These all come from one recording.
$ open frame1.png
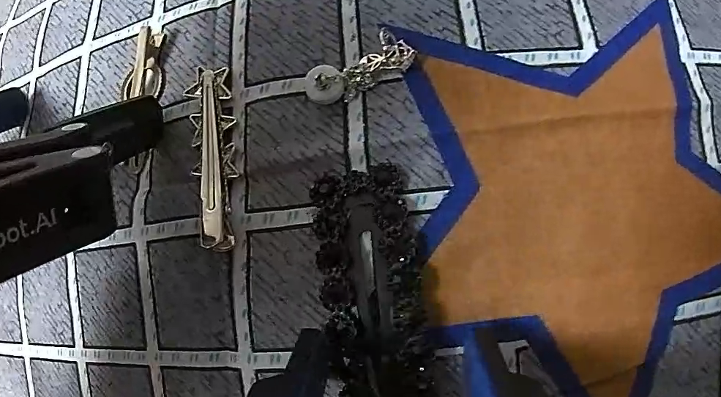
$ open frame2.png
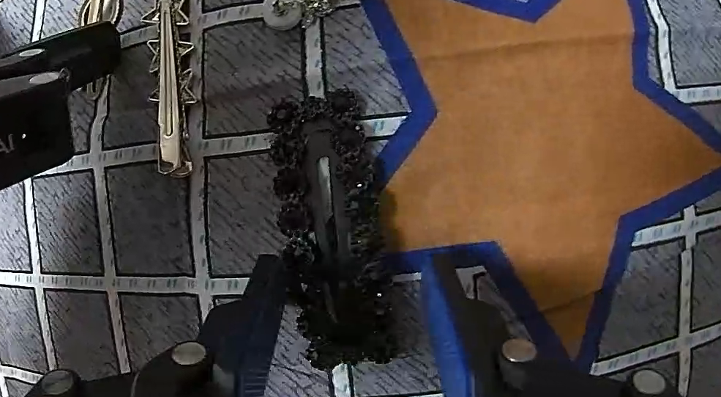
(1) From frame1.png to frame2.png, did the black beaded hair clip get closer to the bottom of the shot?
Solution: no
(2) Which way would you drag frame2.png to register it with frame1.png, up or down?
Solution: down
